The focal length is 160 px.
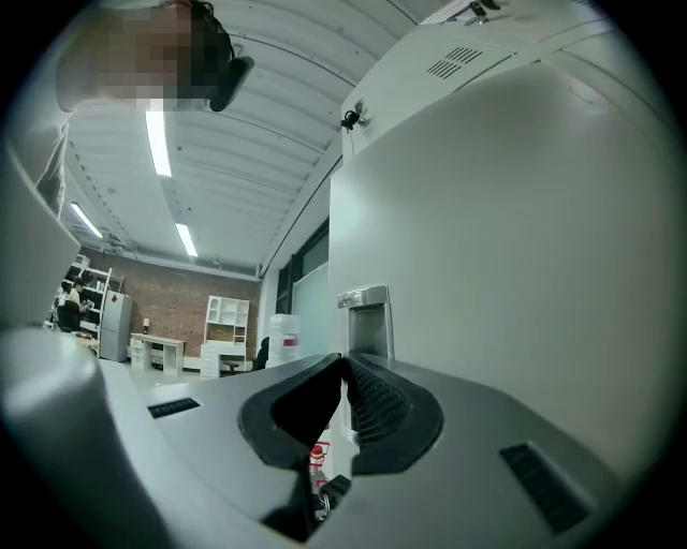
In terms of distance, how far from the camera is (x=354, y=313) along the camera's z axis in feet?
0.407

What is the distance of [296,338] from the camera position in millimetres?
1315

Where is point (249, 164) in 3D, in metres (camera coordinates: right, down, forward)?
(-1.064, -1.240, 1.487)

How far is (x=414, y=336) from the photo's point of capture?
10.0 cm

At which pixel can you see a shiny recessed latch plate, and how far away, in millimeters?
[365, 317], 119 millimeters

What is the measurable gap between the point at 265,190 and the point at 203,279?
316.6 centimetres

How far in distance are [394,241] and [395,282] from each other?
31mm

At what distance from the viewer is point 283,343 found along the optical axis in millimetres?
1230

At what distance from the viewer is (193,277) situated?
323.0cm

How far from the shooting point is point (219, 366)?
9.380 ft

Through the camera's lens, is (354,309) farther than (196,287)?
No

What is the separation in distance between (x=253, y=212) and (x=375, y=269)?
2716 mm

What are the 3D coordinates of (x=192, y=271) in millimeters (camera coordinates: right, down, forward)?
(-3810, -57, 3243)

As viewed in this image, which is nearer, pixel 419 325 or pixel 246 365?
pixel 419 325

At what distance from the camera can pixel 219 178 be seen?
5.104ft

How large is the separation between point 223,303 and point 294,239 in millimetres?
2683

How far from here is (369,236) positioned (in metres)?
0.130

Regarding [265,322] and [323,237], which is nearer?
[323,237]
